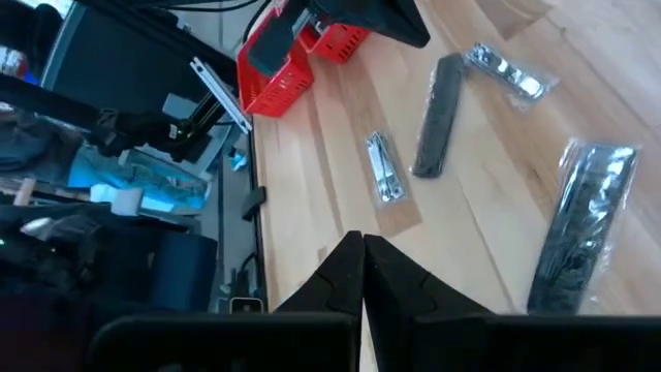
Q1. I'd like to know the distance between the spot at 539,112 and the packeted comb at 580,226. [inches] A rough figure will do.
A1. 4

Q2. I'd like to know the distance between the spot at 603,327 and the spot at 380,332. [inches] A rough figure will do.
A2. 2

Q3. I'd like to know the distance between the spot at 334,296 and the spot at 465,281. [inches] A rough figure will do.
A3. 9

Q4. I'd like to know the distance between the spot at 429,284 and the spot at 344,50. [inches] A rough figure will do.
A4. 16

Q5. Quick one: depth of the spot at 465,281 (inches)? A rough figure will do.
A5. 10

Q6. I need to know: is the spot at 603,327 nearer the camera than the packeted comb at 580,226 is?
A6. Yes

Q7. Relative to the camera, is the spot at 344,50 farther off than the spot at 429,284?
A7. Yes

